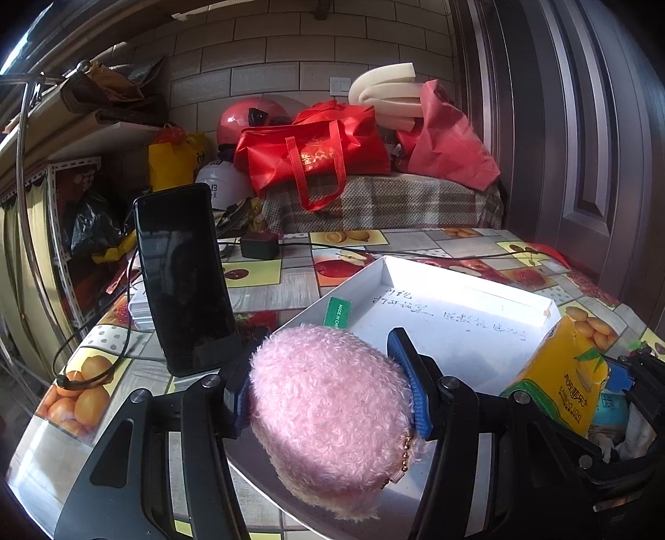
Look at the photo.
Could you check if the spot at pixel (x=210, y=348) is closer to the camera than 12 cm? No.
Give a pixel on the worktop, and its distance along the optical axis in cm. (x=266, y=287), 35.3 cm
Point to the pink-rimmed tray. Not in the image.
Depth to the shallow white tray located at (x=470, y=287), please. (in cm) 28.7 cm.
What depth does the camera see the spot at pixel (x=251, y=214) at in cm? 71.4 cm.
